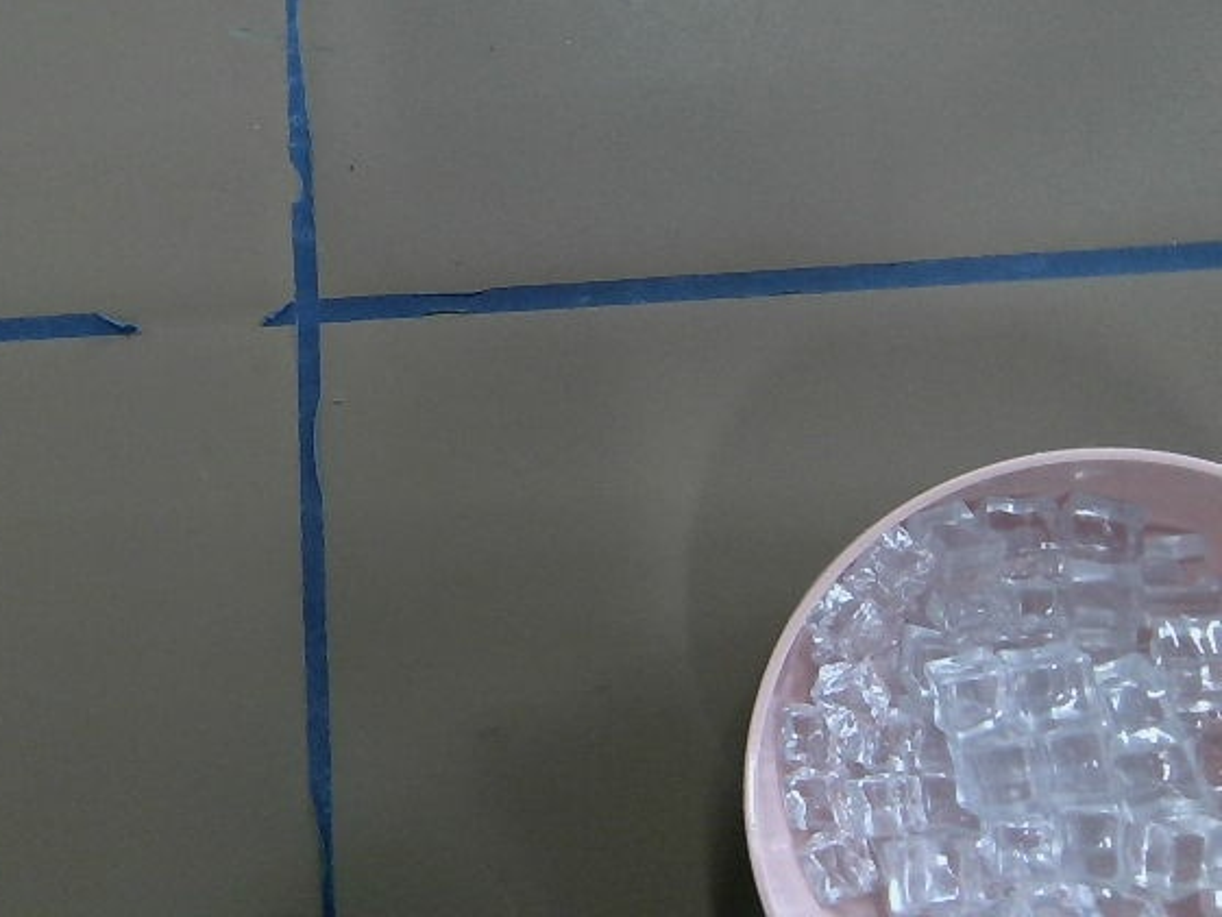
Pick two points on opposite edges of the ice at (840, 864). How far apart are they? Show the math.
Actual size ≈ 2.2 cm
Opposite edges: (806, 878), (867, 854)
Apparent size = sqrt((867 - 806)^2 + (878 - 854)^2) = 66 px
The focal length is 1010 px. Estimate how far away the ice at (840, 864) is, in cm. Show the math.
Distance = focal length * actual size / apparent size = 1010 * 2.2 / 66 = 33.7 cm
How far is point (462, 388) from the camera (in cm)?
40.4
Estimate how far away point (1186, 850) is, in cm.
31.5
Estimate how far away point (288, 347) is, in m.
0.414
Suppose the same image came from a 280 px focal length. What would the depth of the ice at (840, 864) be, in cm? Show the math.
Distance = focal length * actual size / apparent size = 280 * 2.2 / 66 = 9.3 cm
